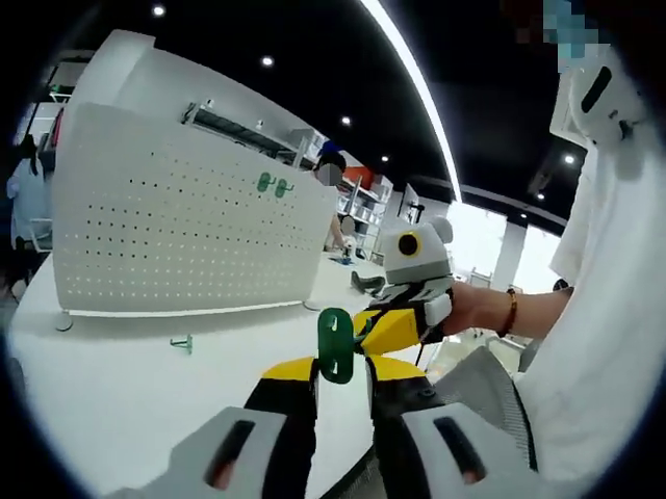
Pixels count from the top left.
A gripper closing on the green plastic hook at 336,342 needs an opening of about 0.018 metres.
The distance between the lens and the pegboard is 0.311 metres.
